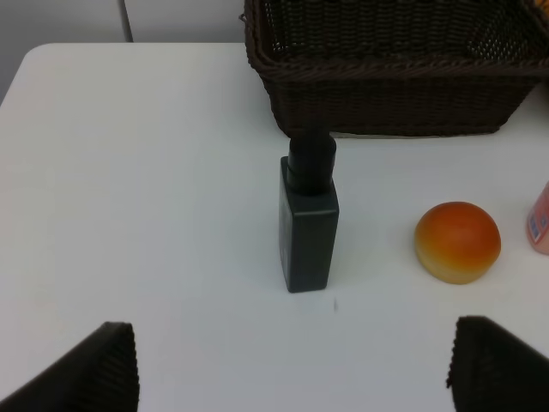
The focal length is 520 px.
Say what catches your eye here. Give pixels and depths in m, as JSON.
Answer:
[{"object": "pump bottle", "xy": [309, 233], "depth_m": 0.357}]

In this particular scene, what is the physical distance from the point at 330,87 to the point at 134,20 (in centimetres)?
36.8

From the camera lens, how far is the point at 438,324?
423mm

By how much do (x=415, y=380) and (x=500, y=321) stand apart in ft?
0.305

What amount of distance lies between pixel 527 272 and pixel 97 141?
0.439m

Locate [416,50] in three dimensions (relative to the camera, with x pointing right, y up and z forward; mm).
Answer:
(177, 205, 675)

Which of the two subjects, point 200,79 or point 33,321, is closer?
point 33,321

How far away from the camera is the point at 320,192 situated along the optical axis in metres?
0.344

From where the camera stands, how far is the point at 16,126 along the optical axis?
56.4cm

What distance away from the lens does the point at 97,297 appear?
1.408ft

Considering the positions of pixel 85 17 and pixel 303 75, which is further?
pixel 85 17

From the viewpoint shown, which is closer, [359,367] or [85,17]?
[359,367]

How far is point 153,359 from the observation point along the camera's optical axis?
15.58 inches

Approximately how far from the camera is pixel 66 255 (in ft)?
1.494

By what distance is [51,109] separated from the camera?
0.585 m

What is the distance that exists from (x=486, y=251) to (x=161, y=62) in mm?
448

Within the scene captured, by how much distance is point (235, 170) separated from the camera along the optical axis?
0.531 meters

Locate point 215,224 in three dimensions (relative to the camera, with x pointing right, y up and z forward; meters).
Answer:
(-0.059, -0.014, 0.484)
